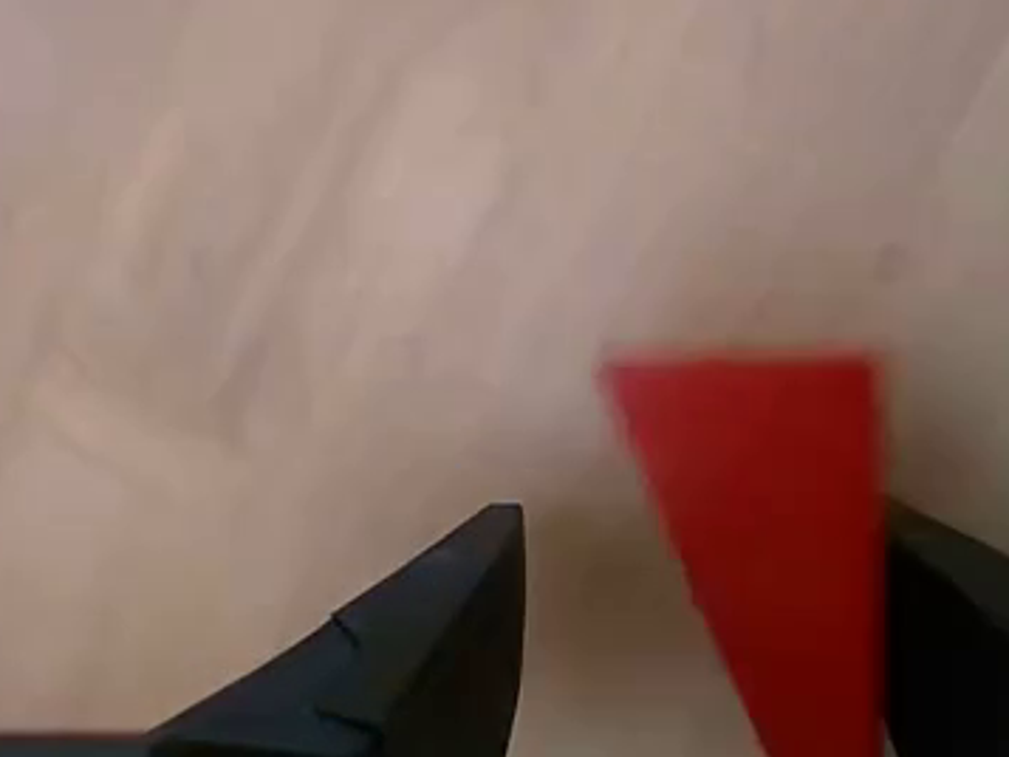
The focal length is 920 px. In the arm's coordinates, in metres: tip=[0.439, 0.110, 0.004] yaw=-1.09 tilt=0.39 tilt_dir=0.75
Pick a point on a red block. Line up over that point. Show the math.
Red block: at (750, 430)
Going straight down, the gripper lands at: (682, 558)
Gap right in the image ≈ 0.008 m
Gap up in the image ≈ 0.015 m
Image right, in the arm's axes = (cos(yaw), sin(yaw)) = (cos(-1.09), sin(-1.09)) = (0.462, -0.887)
Image up, in the arm's axes = (-sin(yaw), cos(yaw)) = (0.887, 0.462)
Move = gap right × image right + gap up × image up = 0.008 × (0.462, -0.887) + 0.015 × (0.887, 0.462) = (0.017, 0.000) m
New position = tip + move = (0.439, 0.110) + (0.017, 0.000) = (0.456, 0.110) m
Distance to move = √(0.017² + 0.000²) = 0.017 m
Already lined up (within 0.02 m)? 0.017 < 0.02, so yes
